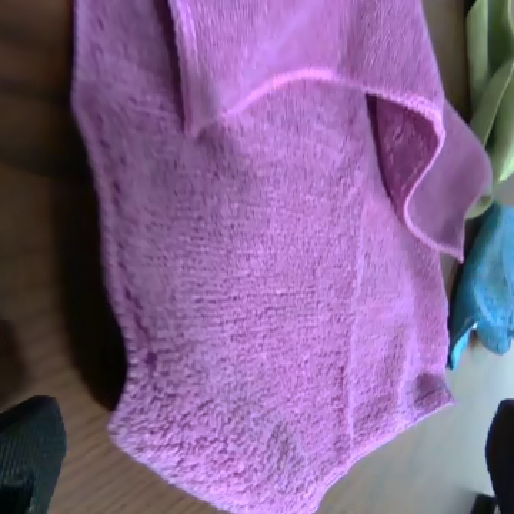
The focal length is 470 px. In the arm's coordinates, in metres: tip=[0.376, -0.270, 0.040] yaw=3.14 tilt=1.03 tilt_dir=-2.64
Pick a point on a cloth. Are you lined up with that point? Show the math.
Cloth: pixel (269, 257)
Spot straight below the gripper: (157, 391)
Error right in the image: about 0.067 m
Error up in the image: about 0.031 m
Image right, in the arm's axes = (cos(yaw), sin(yaw)) = (cos(3.14), sin(3.14)) = (-1.000, 0.002)
Image up, in the arm's axes = (-sin(yaw), cos(yaw)) = (-0.002, -1.000)
Move = error right * image right + error up * image up = 0.067 * (-1.000, 0.002) + 0.031 * (-0.002, -1.000) = (-0.067, -0.031) m
New position = tip + move = (0.376, -0.270) + (-0.067, -0.031) = (0.309, -0.301) m
Distance to move = sqrt((-0.067)^2 + (-0.031)^2) = 0.074 m
Lined up (within 0.02 m)? 0.074 >= 0.02, so no
